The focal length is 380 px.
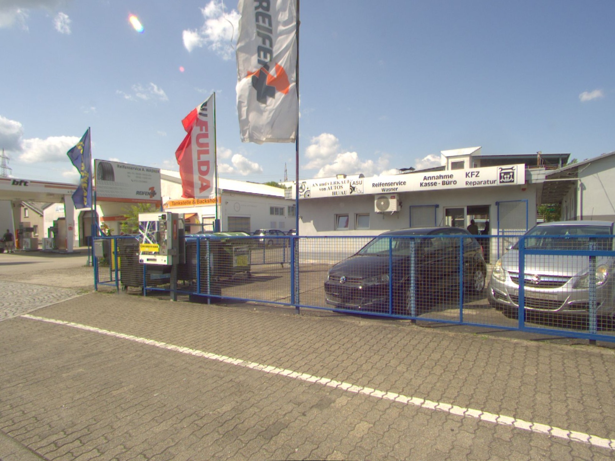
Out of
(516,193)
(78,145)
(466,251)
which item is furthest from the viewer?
(78,145)

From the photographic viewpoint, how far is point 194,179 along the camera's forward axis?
13.2 m

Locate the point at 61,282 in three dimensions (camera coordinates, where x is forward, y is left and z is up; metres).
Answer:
(11.16, 7.24, -1.47)

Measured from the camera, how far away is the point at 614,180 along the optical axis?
26.6 meters

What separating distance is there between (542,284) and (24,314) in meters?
8.62

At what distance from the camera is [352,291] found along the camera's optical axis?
590 centimetres

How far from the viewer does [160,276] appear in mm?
9377

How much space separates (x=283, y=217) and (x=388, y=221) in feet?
74.5

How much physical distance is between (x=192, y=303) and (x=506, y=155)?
74.4m

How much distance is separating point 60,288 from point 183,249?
444cm

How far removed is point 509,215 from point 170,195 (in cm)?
2791

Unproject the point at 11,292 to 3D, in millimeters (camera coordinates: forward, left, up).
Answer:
(9248, 7222, -1467)

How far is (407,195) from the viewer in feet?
48.5

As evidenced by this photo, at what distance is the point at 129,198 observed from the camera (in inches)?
404

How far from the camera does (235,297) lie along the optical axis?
859 centimetres

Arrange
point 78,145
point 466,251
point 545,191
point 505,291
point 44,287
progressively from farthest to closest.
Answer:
point 78,145 > point 545,191 > point 44,287 > point 505,291 > point 466,251

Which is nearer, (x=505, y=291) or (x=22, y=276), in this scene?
(x=505, y=291)

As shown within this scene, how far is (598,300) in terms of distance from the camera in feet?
13.6

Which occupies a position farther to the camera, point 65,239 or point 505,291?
point 65,239

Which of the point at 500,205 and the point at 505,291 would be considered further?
the point at 500,205

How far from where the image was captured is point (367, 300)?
5871 mm

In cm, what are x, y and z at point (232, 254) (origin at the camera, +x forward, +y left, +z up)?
(1121, 222, -69)

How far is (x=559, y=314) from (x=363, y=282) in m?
2.73
